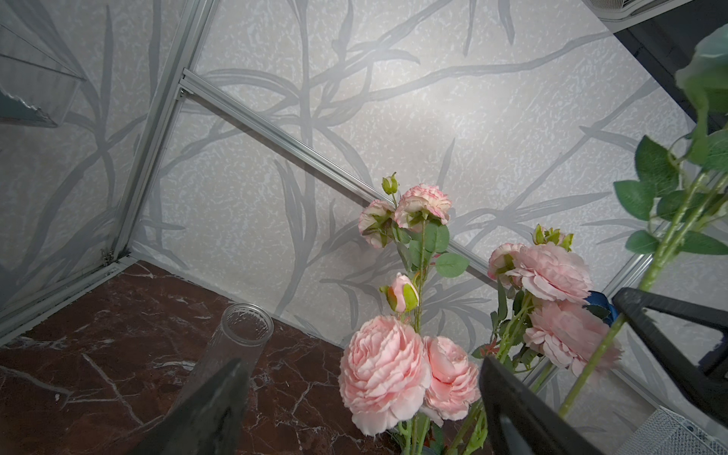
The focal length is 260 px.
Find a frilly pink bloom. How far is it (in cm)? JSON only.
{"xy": [552, 270], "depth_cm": 25.3}
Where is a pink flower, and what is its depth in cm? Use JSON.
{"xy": [385, 378], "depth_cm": 17.8}
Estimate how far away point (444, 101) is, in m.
0.581
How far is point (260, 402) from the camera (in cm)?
46.6
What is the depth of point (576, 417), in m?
0.705
